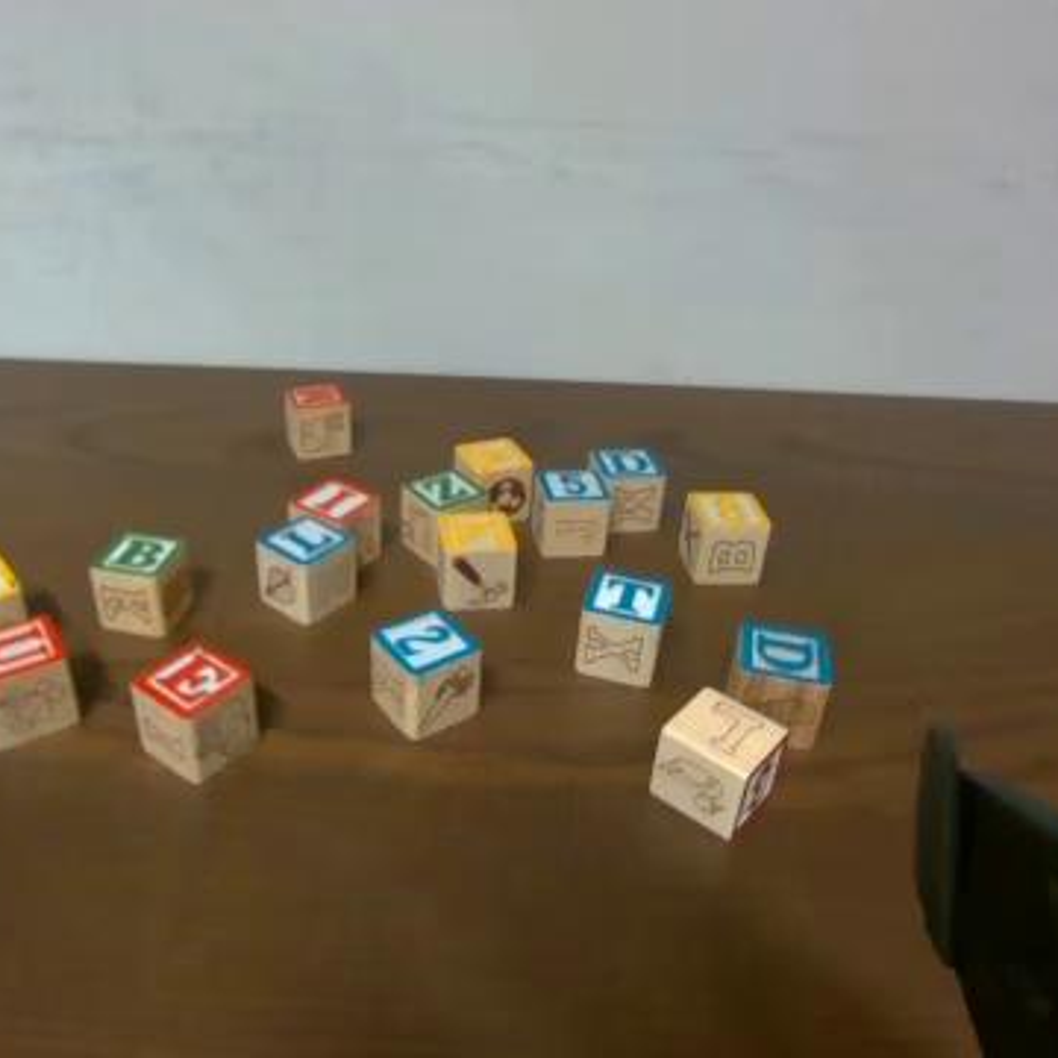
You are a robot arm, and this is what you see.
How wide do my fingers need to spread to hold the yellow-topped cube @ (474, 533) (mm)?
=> ~32 millimetres
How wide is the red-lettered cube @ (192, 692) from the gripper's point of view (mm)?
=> ~43 millimetres
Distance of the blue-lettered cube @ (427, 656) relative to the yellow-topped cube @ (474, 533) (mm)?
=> ~83 millimetres
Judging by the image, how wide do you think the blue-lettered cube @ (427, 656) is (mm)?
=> ~41 millimetres
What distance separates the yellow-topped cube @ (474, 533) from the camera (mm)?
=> ~399 millimetres
